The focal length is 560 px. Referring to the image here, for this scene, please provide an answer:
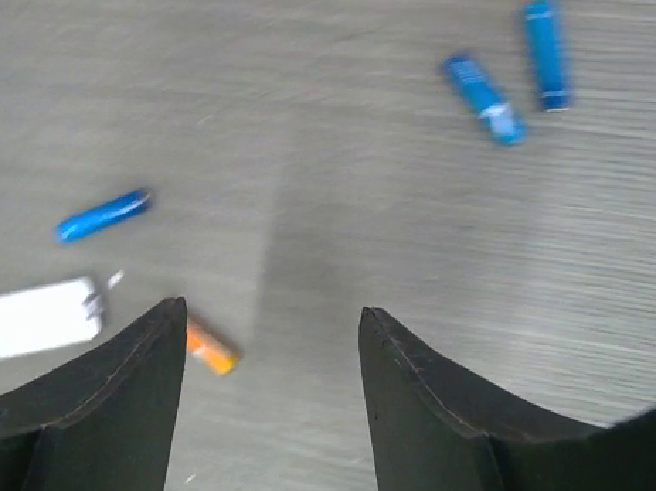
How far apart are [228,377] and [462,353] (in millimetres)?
100

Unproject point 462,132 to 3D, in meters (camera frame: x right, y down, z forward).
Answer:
(0.054, -0.046, 0.231)

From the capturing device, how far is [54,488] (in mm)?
62

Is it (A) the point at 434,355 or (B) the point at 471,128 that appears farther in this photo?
(B) the point at 471,128

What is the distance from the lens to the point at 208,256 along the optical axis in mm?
241

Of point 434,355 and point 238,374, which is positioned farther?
point 238,374

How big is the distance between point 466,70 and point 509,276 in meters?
0.084

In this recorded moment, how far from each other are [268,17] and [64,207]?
126 millimetres

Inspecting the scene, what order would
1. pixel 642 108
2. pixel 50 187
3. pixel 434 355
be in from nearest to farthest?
1. pixel 434 355
2. pixel 642 108
3. pixel 50 187

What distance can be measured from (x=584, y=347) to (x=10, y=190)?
0.855ft

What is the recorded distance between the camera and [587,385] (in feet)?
0.748

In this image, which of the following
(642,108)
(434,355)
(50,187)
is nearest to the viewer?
(434,355)

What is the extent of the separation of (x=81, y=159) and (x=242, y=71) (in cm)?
8.4

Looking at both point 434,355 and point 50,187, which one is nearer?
point 434,355

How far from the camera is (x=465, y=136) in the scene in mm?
230

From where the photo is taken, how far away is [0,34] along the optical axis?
24.8 centimetres

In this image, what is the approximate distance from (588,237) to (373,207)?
0.085 meters

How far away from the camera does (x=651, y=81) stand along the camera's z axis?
22.4 centimetres

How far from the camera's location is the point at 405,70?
232mm

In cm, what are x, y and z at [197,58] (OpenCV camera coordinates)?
(-5.7, -8.2, 24.0)

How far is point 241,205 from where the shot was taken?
0.239m

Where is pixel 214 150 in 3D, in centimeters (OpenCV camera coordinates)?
(-5.0, -4.1, 24.0)

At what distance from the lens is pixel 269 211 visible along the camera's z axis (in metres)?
0.238
